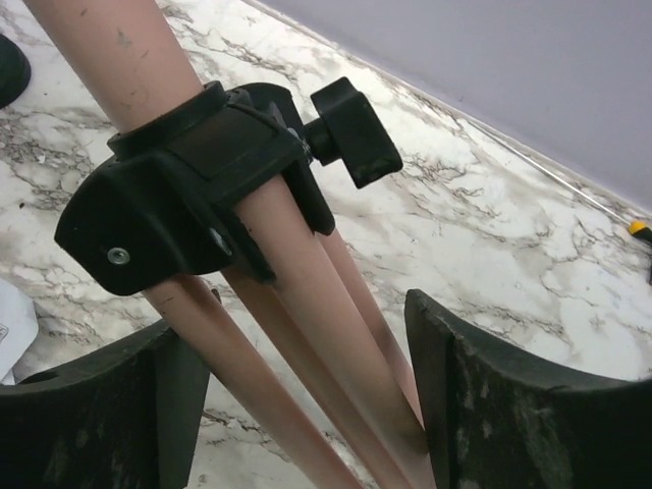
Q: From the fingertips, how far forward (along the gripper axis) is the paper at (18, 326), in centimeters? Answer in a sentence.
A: In the gripper's forward direction, the gap from the tips to the paper at (18, 326) measures 5.1 centimetres.
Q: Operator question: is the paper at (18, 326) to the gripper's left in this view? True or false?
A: true
